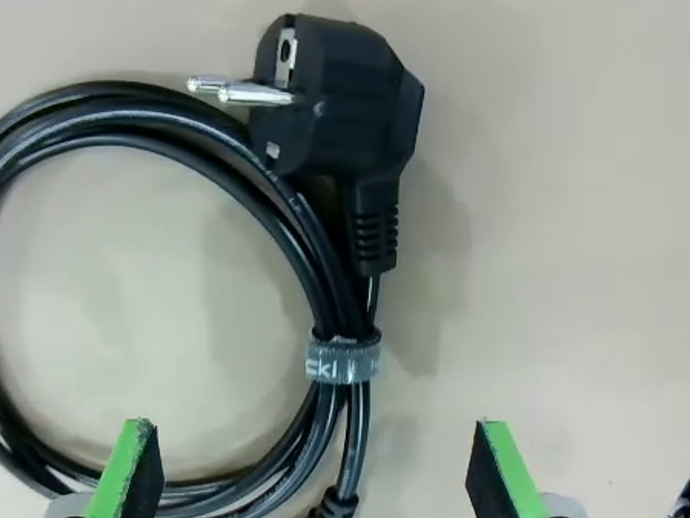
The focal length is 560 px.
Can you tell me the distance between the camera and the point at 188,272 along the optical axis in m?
0.159

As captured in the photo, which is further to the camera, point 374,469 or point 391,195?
point 374,469

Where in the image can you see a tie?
(340,361)

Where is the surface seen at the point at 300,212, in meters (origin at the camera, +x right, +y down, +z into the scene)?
(-0.012, -0.012, 0.144)

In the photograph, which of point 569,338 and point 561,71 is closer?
point 561,71

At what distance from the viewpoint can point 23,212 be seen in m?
0.154

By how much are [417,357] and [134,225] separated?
0.094 meters

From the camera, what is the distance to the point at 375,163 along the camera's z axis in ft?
0.418

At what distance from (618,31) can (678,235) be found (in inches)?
2.58

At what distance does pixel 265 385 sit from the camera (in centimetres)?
17.0

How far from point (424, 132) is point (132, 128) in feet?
0.262

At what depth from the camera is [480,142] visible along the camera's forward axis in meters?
0.147

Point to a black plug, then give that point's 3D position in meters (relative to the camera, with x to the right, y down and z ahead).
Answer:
(341, 83), at (0.000, -0.037, 0.112)

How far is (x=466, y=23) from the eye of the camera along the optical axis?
0.138 metres

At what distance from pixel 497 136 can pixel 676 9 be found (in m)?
0.073

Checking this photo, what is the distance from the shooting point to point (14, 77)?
0.463 ft

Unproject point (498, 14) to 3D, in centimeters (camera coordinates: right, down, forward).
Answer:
(4.3, -6.7, 13.7)

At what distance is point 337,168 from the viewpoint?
0.125 meters
